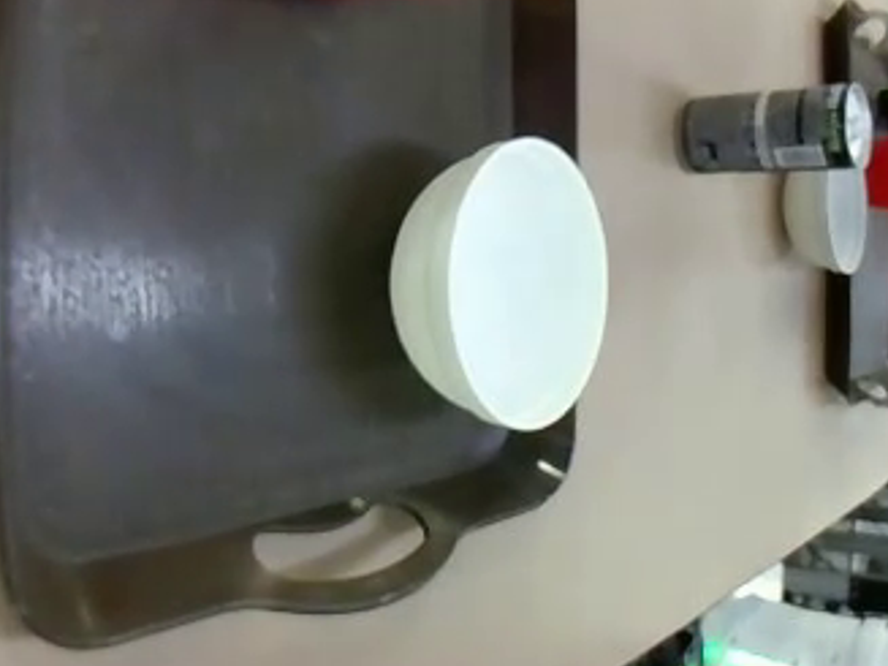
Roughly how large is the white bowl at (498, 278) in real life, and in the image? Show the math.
Real span ~ 10.3 cm
Edges: (498, 142), (498, 425)
Apparent span = 425 - 142 = 283 px
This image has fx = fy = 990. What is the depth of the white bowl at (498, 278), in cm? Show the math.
Distance = focal length * real span / apparent span = 990 * 10.3 / 283 = 36.0 cm
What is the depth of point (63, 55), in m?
0.26
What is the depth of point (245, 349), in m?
0.33
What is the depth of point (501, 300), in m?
0.36
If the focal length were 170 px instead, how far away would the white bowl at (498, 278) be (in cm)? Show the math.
Distance = focal length * real span / apparent span = 170 * 10.3 / 283 = 6.2 cm
